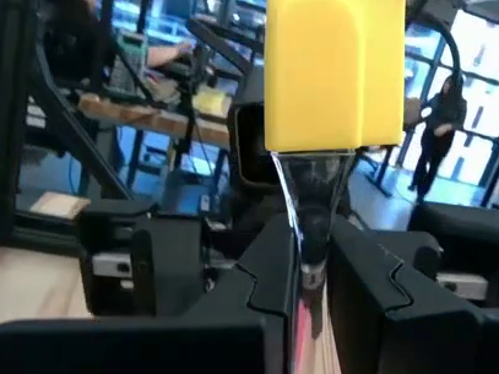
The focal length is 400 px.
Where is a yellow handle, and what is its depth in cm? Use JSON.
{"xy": [332, 49], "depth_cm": 7.8}
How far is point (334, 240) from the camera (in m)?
0.088
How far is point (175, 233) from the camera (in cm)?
15.8
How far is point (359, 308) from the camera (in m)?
0.068
